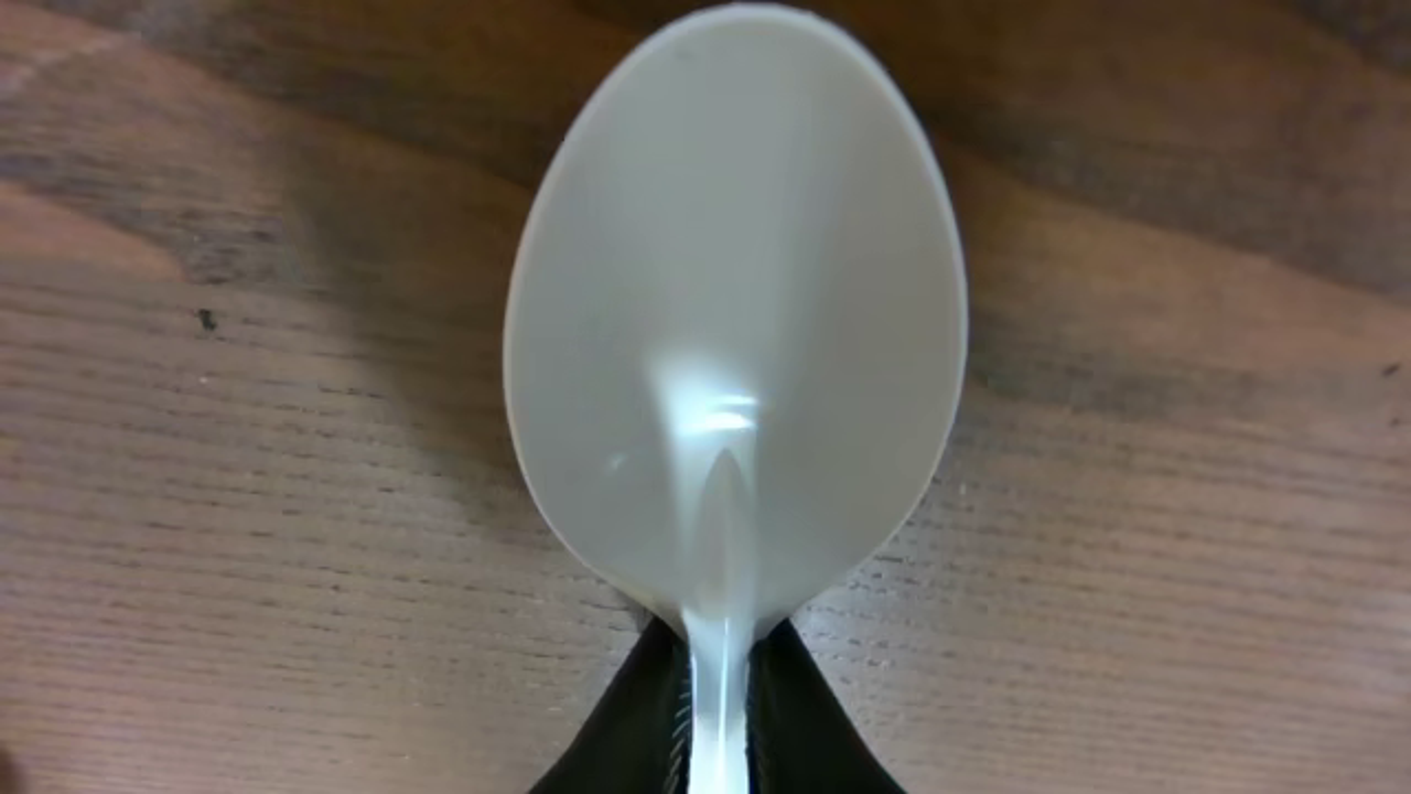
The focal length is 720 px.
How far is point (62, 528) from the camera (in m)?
0.086
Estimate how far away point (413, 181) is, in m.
0.061
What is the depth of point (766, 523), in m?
0.079
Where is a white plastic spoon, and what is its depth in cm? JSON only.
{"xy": [737, 320], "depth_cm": 6.7}
